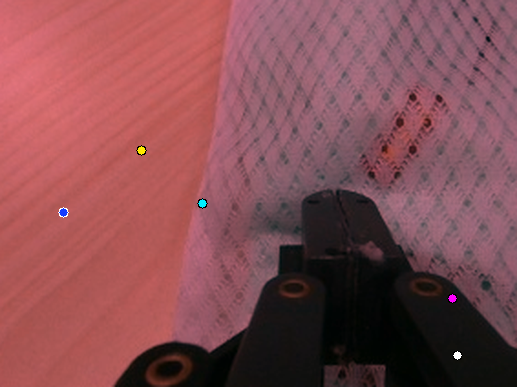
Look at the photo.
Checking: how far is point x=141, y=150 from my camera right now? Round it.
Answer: 0.15 m.
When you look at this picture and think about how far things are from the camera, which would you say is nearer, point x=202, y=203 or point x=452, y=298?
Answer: Point x=452, y=298.
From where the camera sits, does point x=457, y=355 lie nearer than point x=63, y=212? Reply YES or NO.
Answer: YES.
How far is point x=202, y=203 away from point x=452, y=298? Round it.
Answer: 0.08 m.
